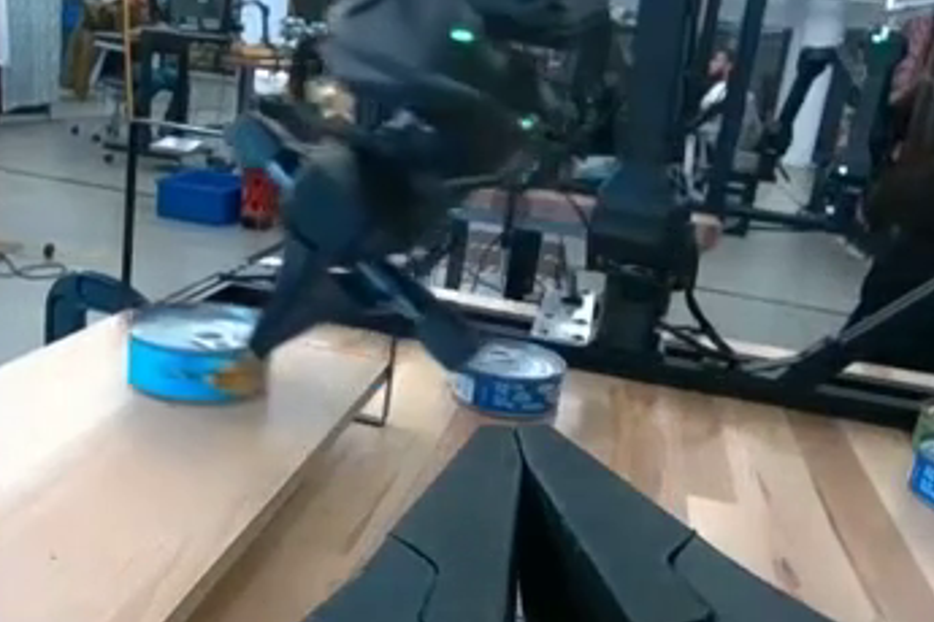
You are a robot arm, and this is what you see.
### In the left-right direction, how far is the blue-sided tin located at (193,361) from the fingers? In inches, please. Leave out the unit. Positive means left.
+5.9

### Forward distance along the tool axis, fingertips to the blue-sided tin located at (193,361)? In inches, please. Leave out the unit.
14.1

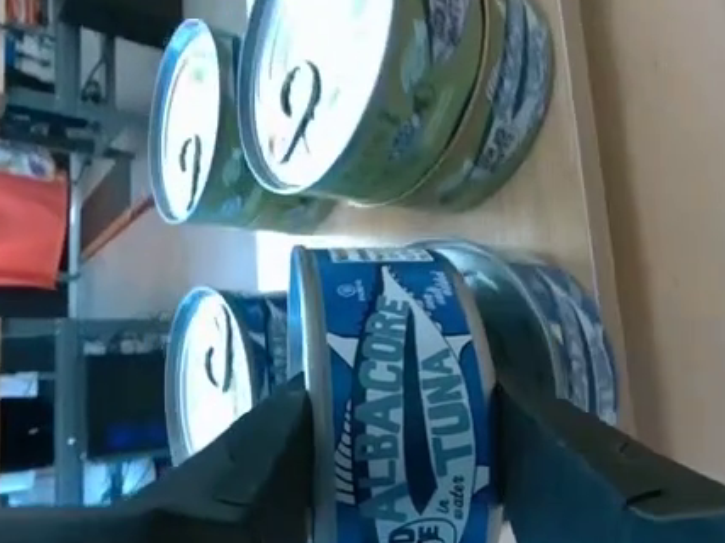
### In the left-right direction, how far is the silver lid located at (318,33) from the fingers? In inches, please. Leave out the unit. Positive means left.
+0.8

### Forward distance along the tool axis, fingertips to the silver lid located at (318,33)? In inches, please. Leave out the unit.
2.7

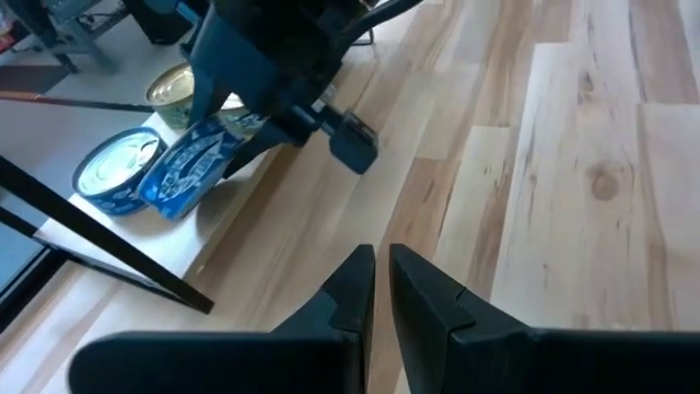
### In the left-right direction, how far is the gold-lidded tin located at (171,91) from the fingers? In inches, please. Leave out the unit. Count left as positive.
+8.2

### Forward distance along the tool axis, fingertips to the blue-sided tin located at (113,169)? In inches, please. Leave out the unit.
8.2

